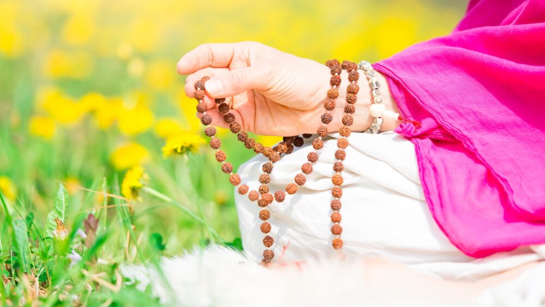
### Q: distance between the yellow dandelion flower @ <182, 144> and the green leaf @ <57, 210>?
a) 54.0 centimeters
b) 12.2 centimeters
c) 25.7 centimeters
d) 113.6 centimeters
b

### The white beaded bracelet @ <376, 99> — depth?
a) 264.0 centimeters
b) 133.1 centimeters
c) 523.9 centimeters
d) 67.1 centimeters
d

### Whats the length of the yellow dandelion flower @ <182, 144>
a) 2.5 centimeters
b) 3.7 centimeters
c) 5.5 centimeters
d) 1.7 centimeters
b

